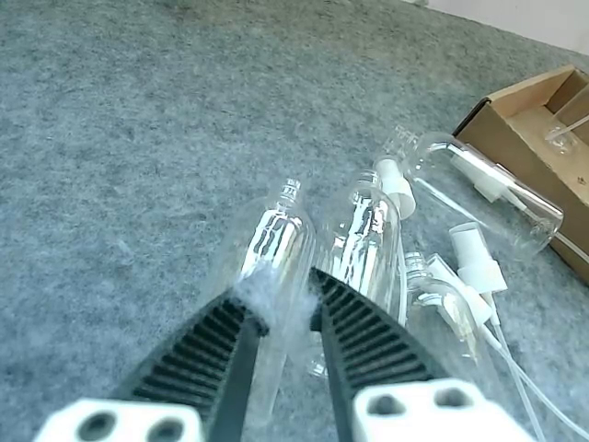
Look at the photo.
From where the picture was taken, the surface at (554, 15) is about 45 cm away.
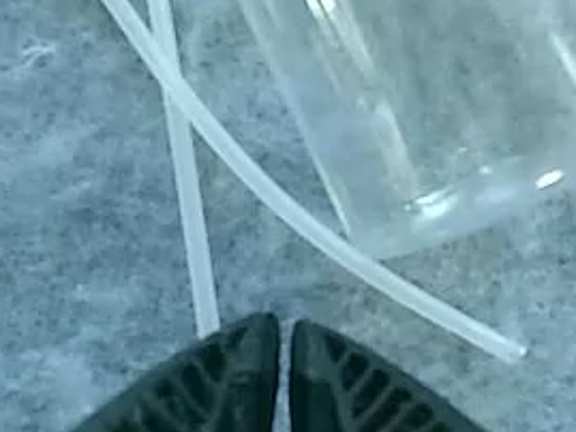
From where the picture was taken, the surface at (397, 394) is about 11 cm away.
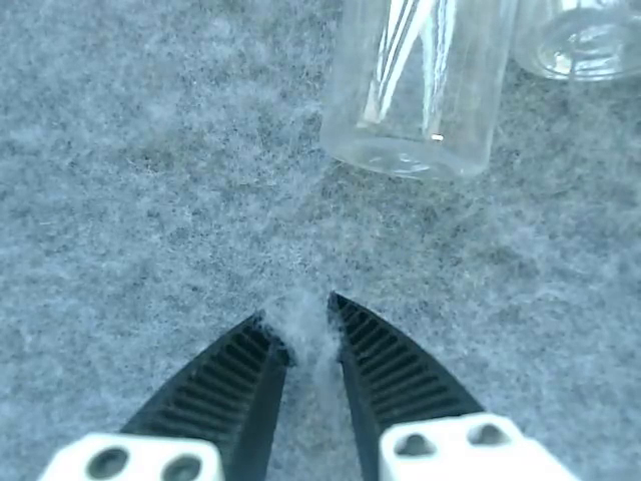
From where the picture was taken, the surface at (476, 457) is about 7 cm away.
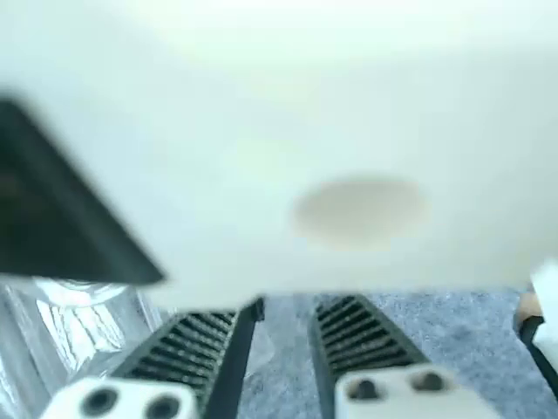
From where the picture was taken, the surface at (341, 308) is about 11 cm away.
